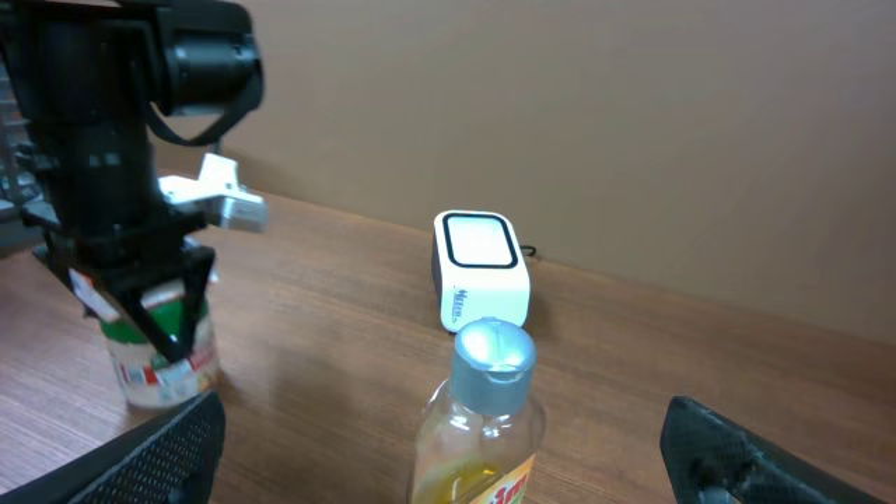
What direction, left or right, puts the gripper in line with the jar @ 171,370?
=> Left
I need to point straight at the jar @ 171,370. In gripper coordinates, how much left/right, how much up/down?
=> Left 192 mm, then down 136 mm
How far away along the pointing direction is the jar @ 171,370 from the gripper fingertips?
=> Roughly 180 mm
